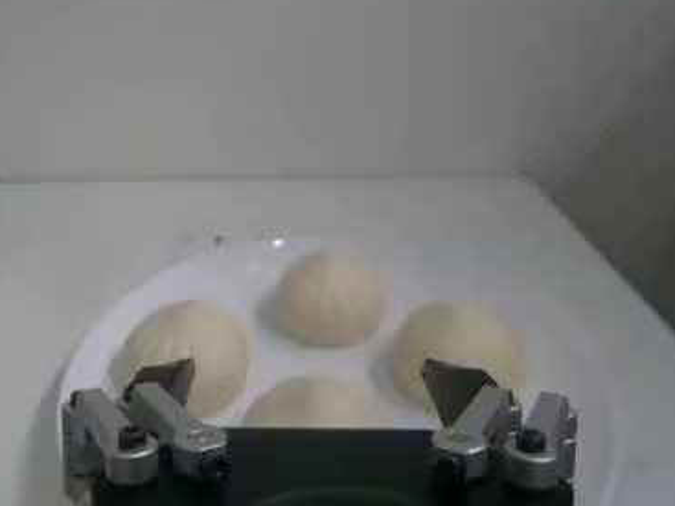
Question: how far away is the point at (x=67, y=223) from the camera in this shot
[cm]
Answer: roughly 55.9 centimetres

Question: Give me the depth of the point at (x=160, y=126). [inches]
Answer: roughly 24.0 inches

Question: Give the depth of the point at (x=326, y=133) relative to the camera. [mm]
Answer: roughly 622 millimetres

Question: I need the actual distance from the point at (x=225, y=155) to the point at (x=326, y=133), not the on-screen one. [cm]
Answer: roughly 10.9 centimetres

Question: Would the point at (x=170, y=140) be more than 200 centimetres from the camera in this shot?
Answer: no

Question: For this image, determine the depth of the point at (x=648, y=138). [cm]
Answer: roughly 64.5 centimetres

